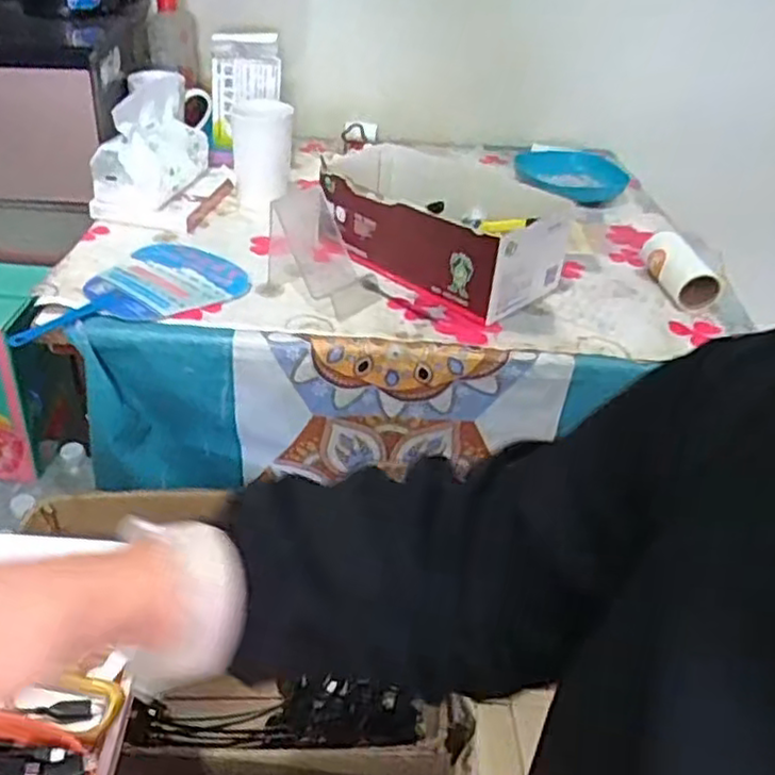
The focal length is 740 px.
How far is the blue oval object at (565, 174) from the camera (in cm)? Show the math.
Endpoints: (521, 151), (623, 192)
True size ~ 15.2 cm
Apparent size = sqrt((623 - 521)**2 + (192 - 151)**2) = 110 px
Depth = focal length * true size / apparent size = 740 * 15.2 / 110 = 102.3 cm
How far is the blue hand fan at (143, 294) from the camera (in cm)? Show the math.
Endpoints: (7, 340), (249, 276)
True size ~ 26.4 cm
Apparent size = sqrt((249 - 7)**2 + (340 - 276)**2) = 250 px
Depth = focal length * true size / apparent size = 740 * 26.4 / 250 = 78.1 cm
